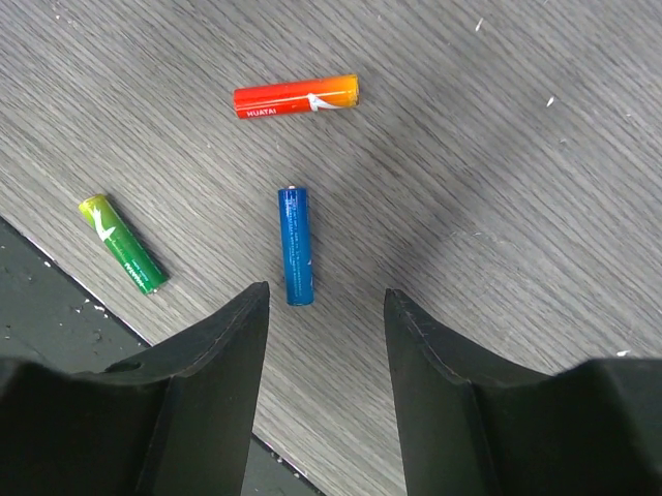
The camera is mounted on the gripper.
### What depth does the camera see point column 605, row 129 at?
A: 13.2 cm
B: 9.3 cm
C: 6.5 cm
A

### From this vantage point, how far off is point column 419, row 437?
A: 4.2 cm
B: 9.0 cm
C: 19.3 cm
B

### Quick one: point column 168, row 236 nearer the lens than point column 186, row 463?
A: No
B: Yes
A

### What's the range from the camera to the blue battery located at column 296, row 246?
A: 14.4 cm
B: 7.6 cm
A

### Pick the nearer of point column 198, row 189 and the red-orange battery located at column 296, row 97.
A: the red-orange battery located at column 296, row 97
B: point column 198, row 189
A

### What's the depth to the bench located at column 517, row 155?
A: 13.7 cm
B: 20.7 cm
A

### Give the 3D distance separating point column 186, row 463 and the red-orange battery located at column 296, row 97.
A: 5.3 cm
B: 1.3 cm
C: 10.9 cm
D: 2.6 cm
C

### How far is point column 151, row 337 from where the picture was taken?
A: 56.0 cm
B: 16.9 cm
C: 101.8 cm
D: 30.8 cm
B

